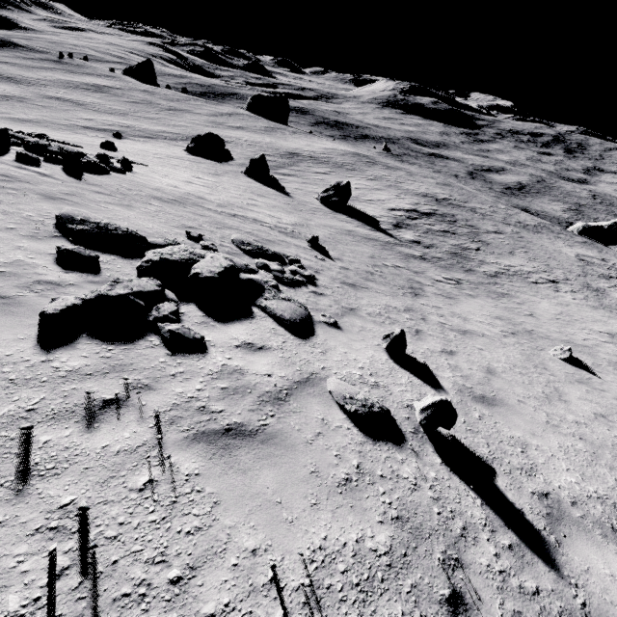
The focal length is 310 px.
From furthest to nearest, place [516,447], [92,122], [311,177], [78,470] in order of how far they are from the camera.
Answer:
[92,122]
[311,177]
[516,447]
[78,470]

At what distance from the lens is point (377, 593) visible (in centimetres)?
282

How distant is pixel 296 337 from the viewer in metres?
6.44

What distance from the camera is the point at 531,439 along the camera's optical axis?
20.3 ft

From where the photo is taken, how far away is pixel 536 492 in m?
4.88

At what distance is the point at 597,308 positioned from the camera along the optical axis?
19.6 metres

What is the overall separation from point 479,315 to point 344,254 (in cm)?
667

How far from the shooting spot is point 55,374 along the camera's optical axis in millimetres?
3627

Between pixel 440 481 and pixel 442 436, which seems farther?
pixel 442 436

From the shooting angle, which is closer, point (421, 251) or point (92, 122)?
point (421, 251)

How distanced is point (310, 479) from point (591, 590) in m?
3.62

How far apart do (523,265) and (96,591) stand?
1149 inches

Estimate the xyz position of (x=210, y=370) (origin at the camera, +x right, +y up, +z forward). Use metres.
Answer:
(-1.44, -0.92, 4.54)

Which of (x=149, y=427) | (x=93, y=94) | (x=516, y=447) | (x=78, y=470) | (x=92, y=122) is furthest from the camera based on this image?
(x=93, y=94)

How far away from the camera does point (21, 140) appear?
13.6 m

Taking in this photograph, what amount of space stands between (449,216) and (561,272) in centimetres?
1153

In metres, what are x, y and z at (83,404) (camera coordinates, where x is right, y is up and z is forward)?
(-2.49, -1.06, 3.42)

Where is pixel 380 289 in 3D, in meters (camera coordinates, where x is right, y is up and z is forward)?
(2.85, 0.75, 12.23)

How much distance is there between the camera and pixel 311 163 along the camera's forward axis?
137 feet

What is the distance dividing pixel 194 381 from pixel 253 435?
1.15m

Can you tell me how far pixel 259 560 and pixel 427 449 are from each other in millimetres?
3093

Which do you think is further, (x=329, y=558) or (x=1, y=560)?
(x=329, y=558)

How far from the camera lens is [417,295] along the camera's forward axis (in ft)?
43.8
